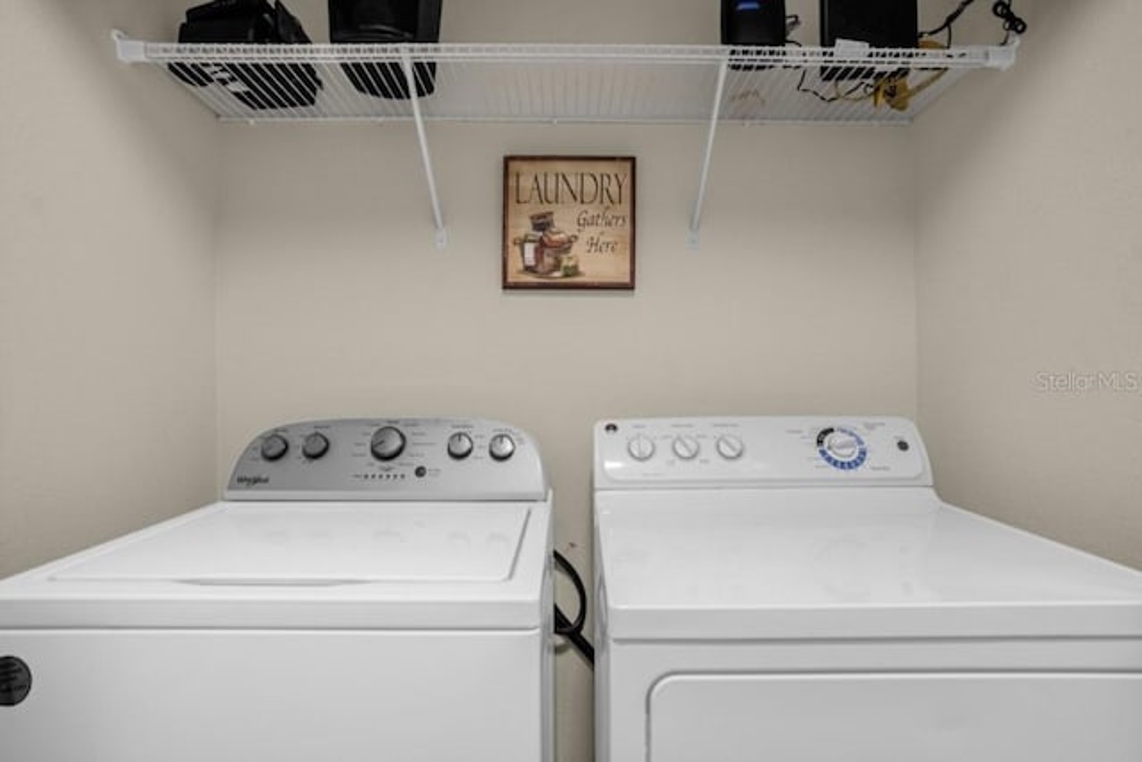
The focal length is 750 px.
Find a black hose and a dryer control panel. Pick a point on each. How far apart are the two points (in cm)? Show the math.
Black hose: pixel (580, 616), depth ≈ 158.8 cm
Dryer control panel: pixel (759, 452), depth ≈ 146.4 cm
Gap across the image ≈ 50.0 cm
Depth gap = 158.8 − 146.4 = 12.4 cm
Total distance = √(gap across the image² + depth gap²) = √(50.0² + 12.4²) = 51.5 cm
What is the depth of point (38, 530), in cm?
116.0
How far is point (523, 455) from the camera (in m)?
1.430
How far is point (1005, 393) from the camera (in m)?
1.385
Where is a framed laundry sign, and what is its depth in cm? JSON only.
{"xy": [568, 222], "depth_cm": 165.5}
